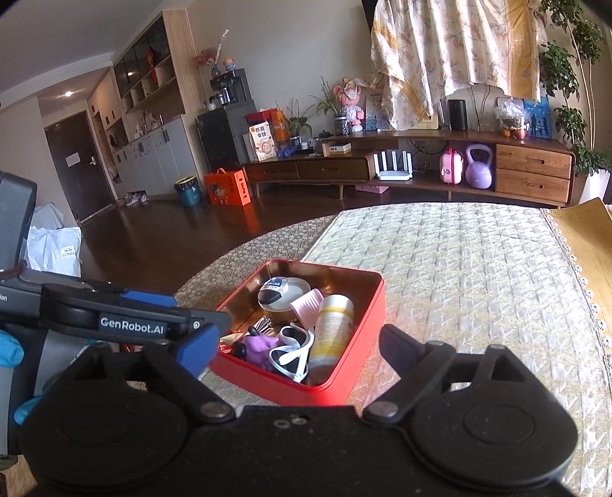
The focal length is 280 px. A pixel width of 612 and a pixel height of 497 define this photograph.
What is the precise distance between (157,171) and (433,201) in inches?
128.91

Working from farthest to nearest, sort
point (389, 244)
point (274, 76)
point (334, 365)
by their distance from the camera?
point (274, 76) → point (389, 244) → point (334, 365)

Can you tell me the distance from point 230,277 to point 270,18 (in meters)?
2.418

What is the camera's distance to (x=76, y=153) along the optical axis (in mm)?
3559

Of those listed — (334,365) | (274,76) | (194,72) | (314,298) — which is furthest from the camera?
(194,72)

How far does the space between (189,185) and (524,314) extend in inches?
119.70

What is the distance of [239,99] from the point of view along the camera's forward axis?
231.3cm

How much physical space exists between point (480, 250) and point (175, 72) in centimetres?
314.7

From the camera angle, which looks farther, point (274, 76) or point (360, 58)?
point (274, 76)

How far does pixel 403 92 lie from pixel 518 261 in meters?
1.637

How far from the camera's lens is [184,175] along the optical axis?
9.770 feet

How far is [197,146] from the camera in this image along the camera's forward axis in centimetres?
270.2

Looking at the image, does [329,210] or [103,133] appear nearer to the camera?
[329,210]

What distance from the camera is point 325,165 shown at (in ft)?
6.433

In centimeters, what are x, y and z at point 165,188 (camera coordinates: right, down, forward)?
(-177.6, -95.5, 336.6)

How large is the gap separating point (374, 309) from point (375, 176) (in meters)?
1.742

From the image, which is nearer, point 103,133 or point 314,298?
point 314,298

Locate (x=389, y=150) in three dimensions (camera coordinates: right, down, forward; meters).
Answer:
(0.616, -0.768, 1.797)

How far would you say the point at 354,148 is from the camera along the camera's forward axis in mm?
1903

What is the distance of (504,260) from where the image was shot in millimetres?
403

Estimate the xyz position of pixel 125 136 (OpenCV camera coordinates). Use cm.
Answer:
(-274.7, -196.2, 355.9)

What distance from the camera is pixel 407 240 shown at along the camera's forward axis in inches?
20.63

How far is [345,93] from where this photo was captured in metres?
1.807
